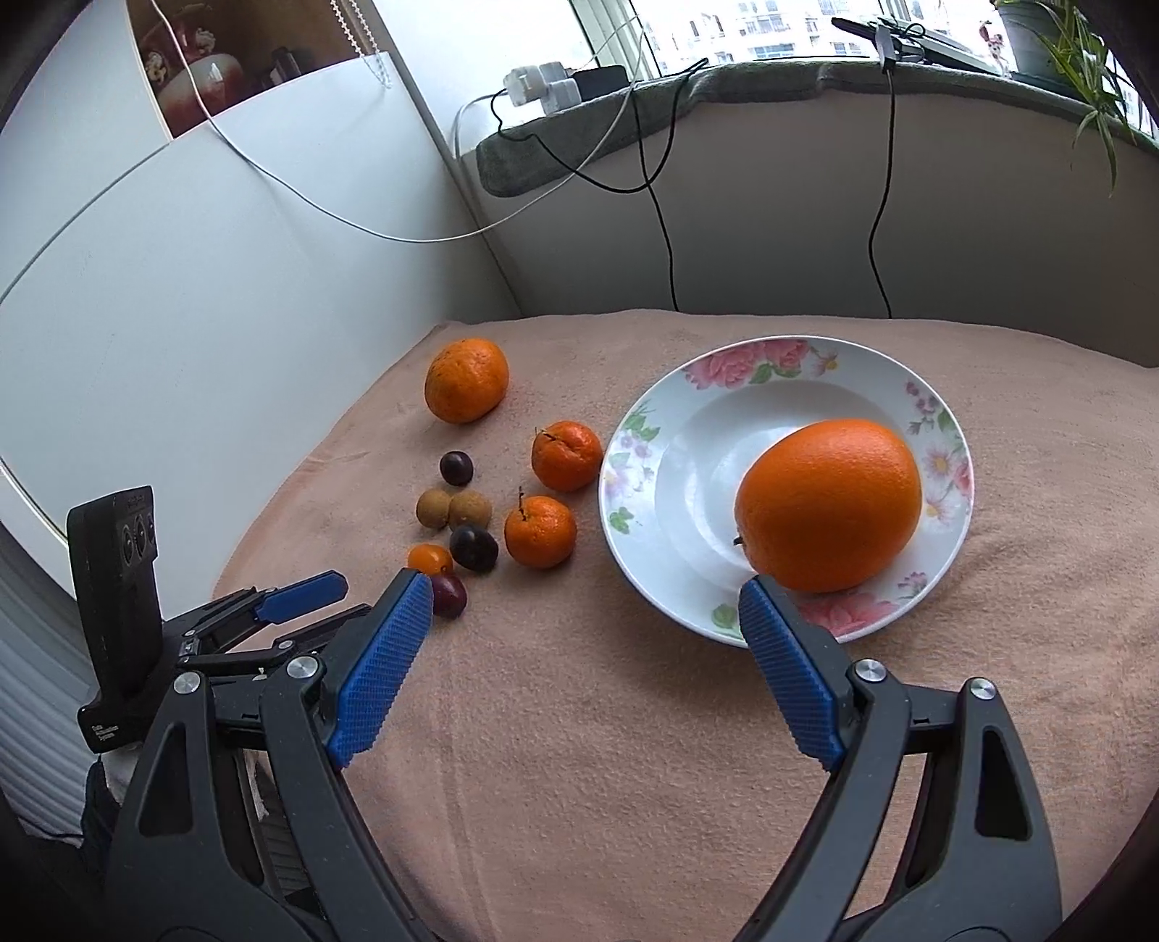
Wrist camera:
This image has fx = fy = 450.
If this photo were mirrored horizontally, would the dark cherry-like fruit @ (472, 548) appear to the left or right of the large orange @ (826, 508)?

right

To pass between the dark cherry-like fruit @ (472, 548) and the large orange @ (826, 508) without going around either, which side of the dark cherry-like fruit @ (472, 548) should the fingers skim past, left or right?

right

Compared with the dark cherry-like fruit @ (472, 548), does the large orange @ (826, 508) need the focus ring turned more toward infinity?

no

Would it be wrong to call the large orange @ (826, 508) the smaller one compared with the dark cherry-like fruit @ (472, 548)?

yes

